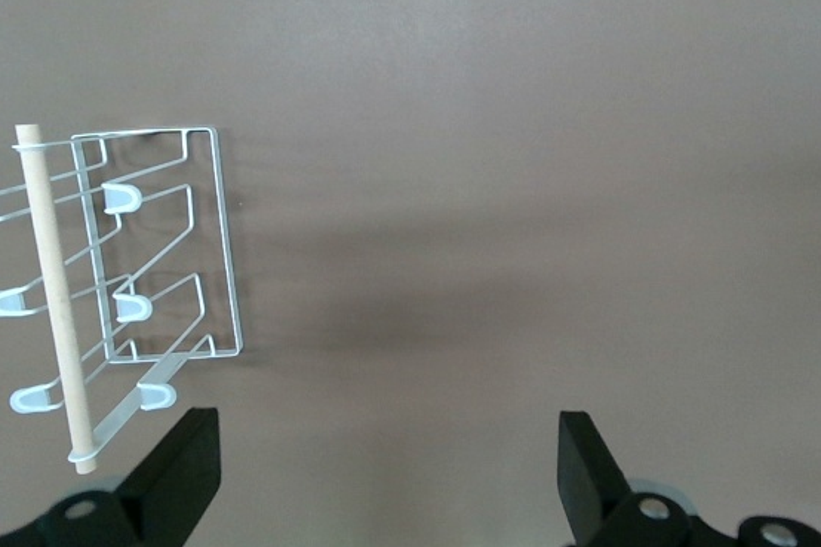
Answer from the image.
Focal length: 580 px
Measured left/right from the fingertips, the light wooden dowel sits 9.8 inches to the left.
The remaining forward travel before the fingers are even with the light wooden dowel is 8.3 inches.
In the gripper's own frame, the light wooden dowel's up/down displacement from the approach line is 3.5 inches up.
